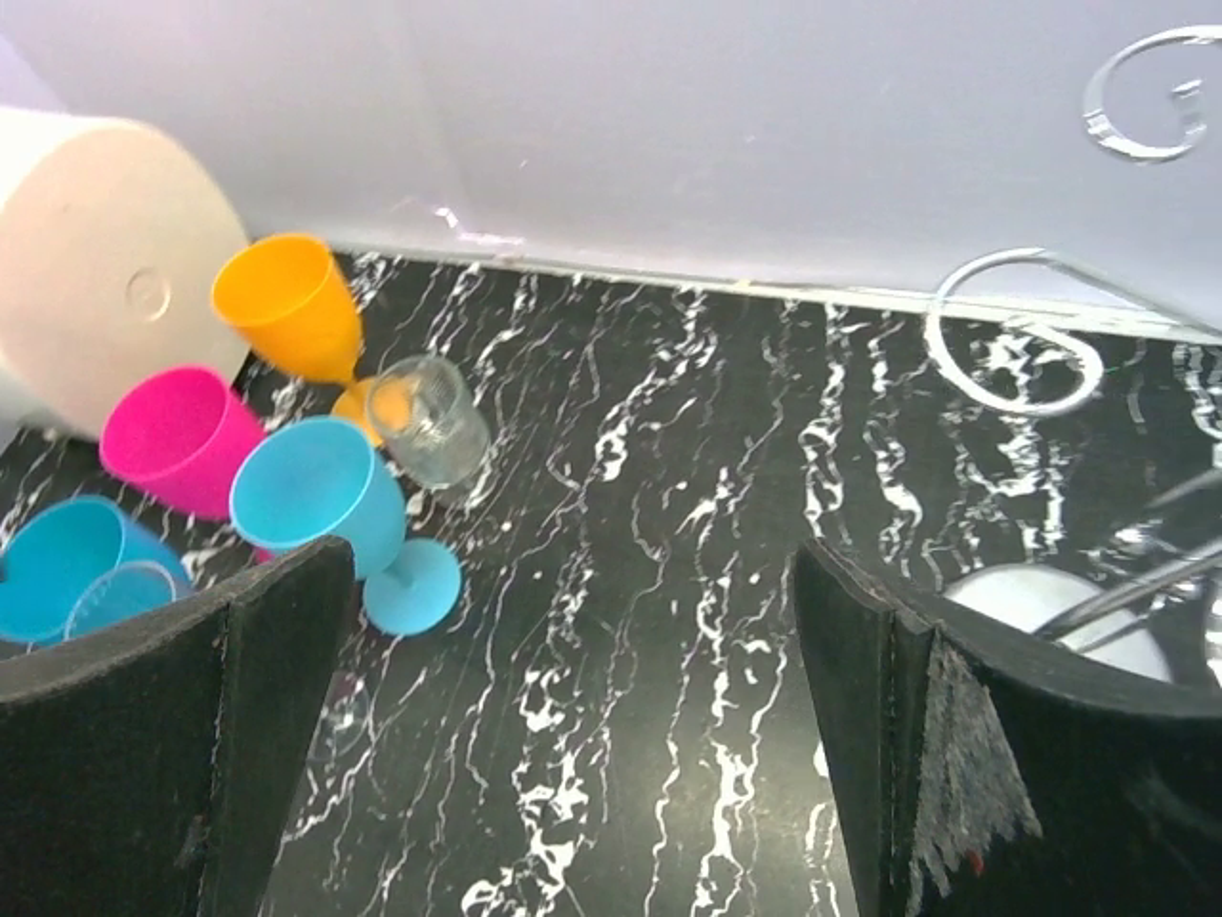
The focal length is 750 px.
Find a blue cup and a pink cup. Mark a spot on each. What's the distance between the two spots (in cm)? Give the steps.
Blue cup: at (312, 482), depth ≈ 46.9 cm
Pink cup: at (180, 434), depth ≈ 50.2 cm
Offset in the image plane ≈ 10.8 cm
Depth offset = 50.2 - 46.9 = 3.3 cm
Distance = √(offset in the image plane² + depth offset²) = √(10.8² + 3.3²) = 11.3 cm
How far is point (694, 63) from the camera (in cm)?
52.9
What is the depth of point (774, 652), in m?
0.50
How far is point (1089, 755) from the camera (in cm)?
6.2
